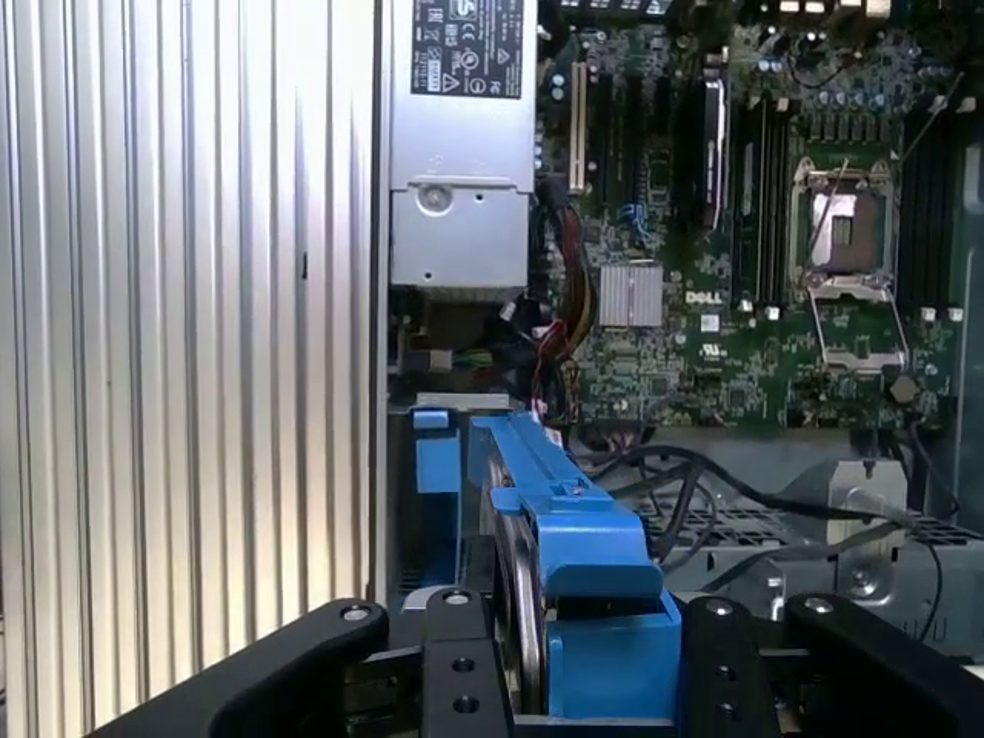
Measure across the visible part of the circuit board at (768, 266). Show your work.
True size ≈ 27.9 cm
Edges: (768, 29), (768, 428)
Size in the image = 428 - 29 = 399 px
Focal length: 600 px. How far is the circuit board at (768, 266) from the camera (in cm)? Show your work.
Distance from the camera = focal length * true size / size in the image = 600 * 27.9 / 399 = 42.0 cm
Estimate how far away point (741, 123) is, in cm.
41.9
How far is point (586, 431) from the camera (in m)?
0.432
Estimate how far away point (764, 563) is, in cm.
36.1
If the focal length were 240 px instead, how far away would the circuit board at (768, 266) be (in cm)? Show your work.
Distance from the camera = focal length * true size / size in the image = 240 * 27.9 / 399 = 16.8 cm
